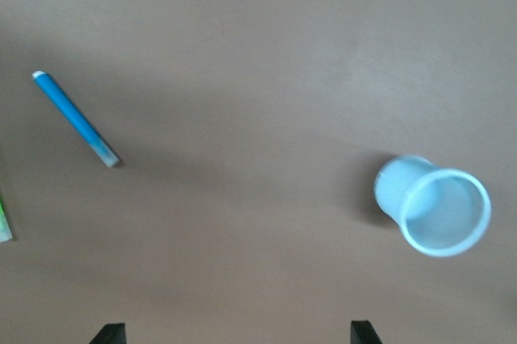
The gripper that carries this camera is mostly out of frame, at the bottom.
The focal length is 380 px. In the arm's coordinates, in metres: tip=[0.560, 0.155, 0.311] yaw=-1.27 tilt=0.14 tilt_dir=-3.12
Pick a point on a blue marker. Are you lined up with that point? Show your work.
Blue marker: pixel (76, 118)
Where the gripper would land: (262, 175)
Error right in the picture ≈ -0.215 m
Error up in the picture ≈ 0.071 m
Picture right, in the arm's axes = (cos(yaw), sin(yaw)) = (cos(-1.27), sin(-1.27)) = (0.296, -0.955)
Picture up, in the arm's axes = (-sin(yaw), cos(yaw)) = (0.955, 0.296)
Move = error right × picture right + error up × picture up = -0.215 × (0.296, -0.955) + 0.071 × (0.955, 0.296) = (0.004, 0.226) m
Goal = tip + move = (0.560, 0.155) + (0.004, 0.226) = (0.564, 0.381) m
Distance to move = √(0.004² + 0.226²) = 0.226 m
Lined up (within 0.02 m)? 0.226 ≥ 0.02, so no
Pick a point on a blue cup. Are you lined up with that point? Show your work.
Blue cup: pixel (434, 208)
Where the gripper would land: (262, 175)
Error right in the picture ≈ 0.211 m
Error up in the picture ≈ -0.040 m
Picture right, in the arm's axes = (cos(yaw), sin(yaw)) = (cos(-1.27), sin(-1.27)) = (0.296, -0.955)
Picture up, in the arm's axes = (-sin(yaw), cos(yaw)) = (0.955, 0.296)
Move = error right × picture right + error up × picture up = 0.211 × (0.296, -0.955) + (-0.040) × (0.955, 0.296) = (0.024, -0.213) m
Goal = tip + move = (0.560, 0.155) + (0.024, -0.213) = (0.584, -0.058) m
Distance to move = √(0.024² + (-0.213)²) = 0.214 m
Lined up (within 0.02 m)? 0.214 ≥ 0.02, so no
